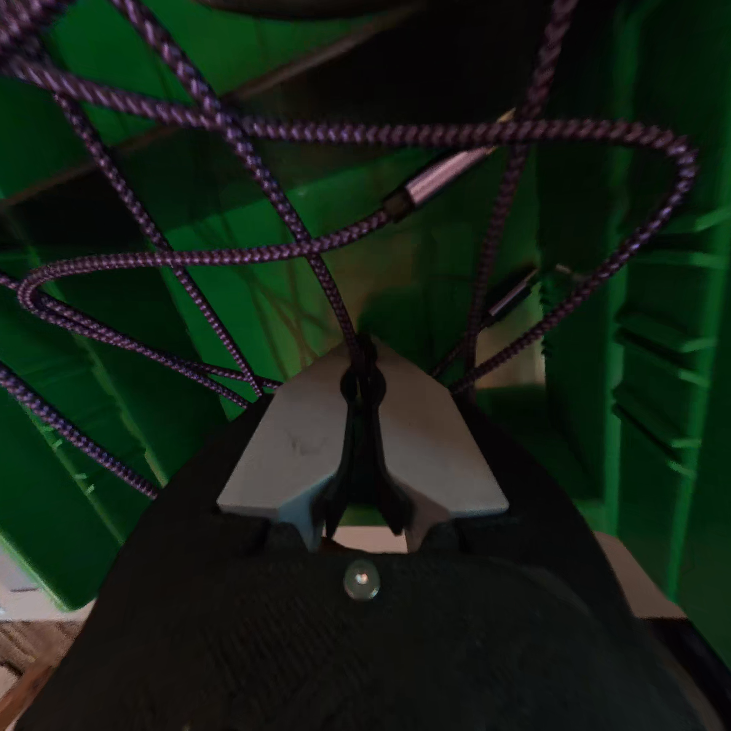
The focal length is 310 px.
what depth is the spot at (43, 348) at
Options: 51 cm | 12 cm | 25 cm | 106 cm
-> 12 cm
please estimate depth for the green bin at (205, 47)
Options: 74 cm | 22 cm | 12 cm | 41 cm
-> 12 cm
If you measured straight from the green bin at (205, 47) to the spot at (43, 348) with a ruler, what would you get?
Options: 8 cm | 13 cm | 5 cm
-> 13 cm
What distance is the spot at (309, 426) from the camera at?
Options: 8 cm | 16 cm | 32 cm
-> 8 cm
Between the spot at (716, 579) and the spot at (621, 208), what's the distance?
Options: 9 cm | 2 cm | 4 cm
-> 9 cm
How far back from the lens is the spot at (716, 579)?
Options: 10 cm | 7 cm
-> 7 cm
